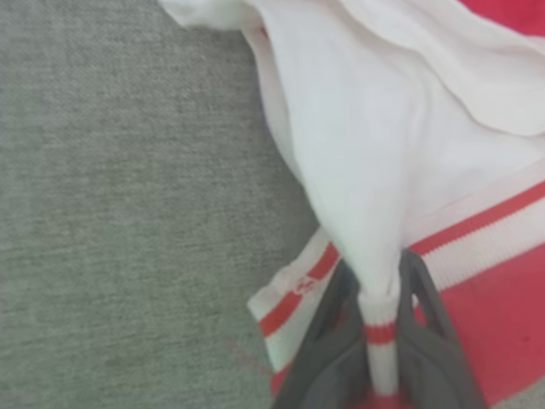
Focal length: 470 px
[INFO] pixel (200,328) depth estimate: 12.7 cm
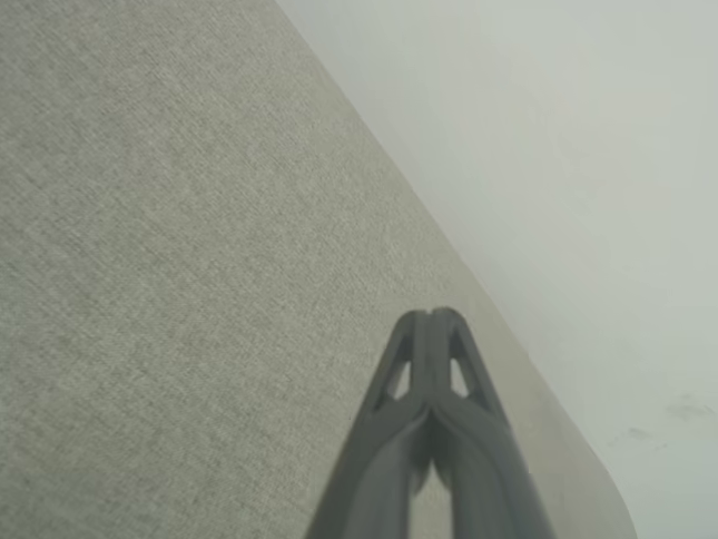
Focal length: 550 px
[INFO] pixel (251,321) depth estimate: 23.5 cm
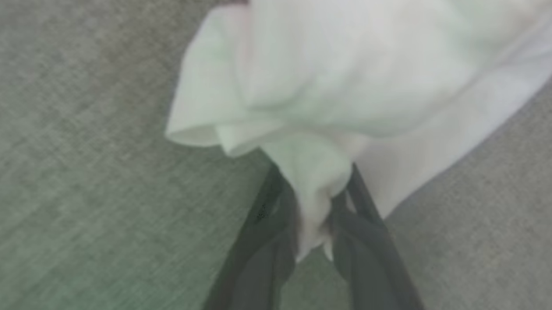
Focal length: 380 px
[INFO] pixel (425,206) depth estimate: 10.1 cm
